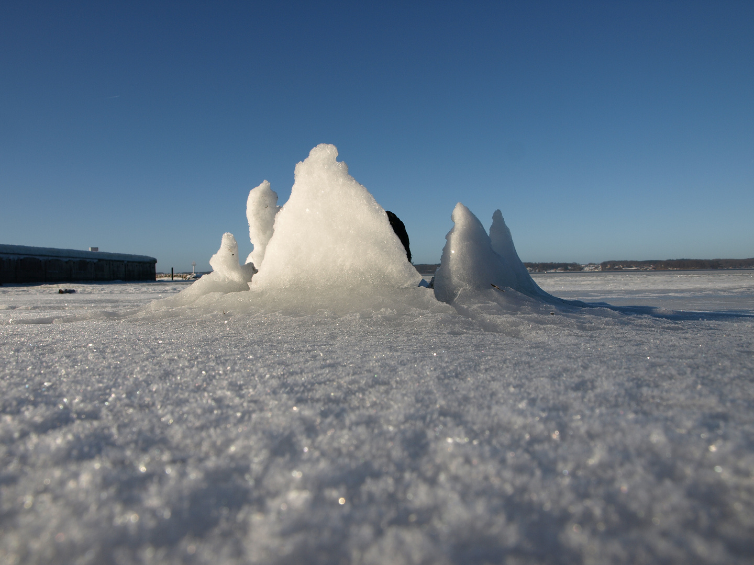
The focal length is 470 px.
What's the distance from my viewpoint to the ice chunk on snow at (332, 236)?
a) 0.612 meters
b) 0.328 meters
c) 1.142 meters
a

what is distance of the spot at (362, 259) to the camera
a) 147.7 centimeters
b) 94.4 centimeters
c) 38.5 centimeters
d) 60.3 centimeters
d

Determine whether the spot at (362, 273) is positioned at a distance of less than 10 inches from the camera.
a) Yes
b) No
b

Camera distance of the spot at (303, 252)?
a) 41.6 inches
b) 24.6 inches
b

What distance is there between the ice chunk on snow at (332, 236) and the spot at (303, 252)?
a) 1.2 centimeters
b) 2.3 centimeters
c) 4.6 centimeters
c

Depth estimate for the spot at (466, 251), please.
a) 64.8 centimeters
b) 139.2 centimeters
a

